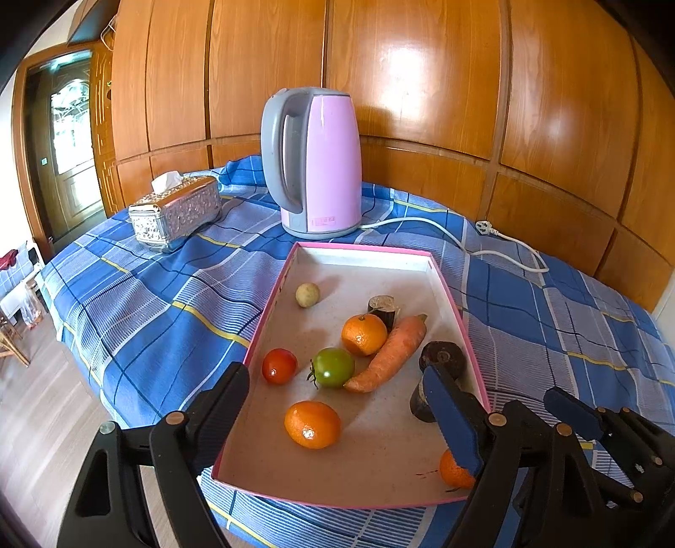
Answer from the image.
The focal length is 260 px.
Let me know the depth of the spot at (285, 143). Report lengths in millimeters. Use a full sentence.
Along the camera's viewing axis, the spot at (285, 143) is 324 mm out.
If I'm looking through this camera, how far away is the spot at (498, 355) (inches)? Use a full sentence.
The z-distance from the camera to the spot at (498, 355) is 9 in.
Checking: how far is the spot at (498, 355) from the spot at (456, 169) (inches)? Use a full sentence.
The distance separating the spot at (498, 355) and the spot at (456, 169) is roughly 16 in.
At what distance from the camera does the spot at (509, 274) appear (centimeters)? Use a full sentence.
The estimated depth of the spot at (509, 274) from the camera is 36 cm.
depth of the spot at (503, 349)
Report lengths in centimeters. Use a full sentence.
The depth of the spot at (503, 349) is 25 cm.
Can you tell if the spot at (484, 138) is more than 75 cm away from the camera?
no
